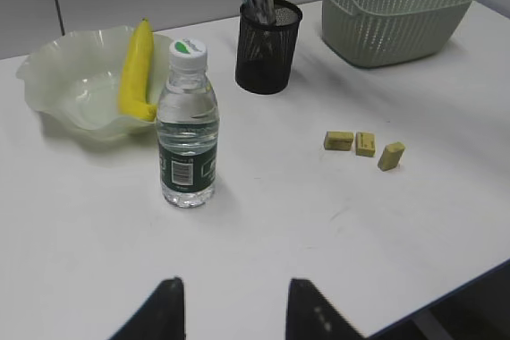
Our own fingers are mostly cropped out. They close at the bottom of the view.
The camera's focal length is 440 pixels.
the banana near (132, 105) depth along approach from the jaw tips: 419 millimetres.
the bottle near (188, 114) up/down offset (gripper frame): 1 millimetre up.
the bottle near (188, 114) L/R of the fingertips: Left.
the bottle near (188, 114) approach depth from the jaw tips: 282 millimetres.
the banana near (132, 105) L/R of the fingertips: Left.
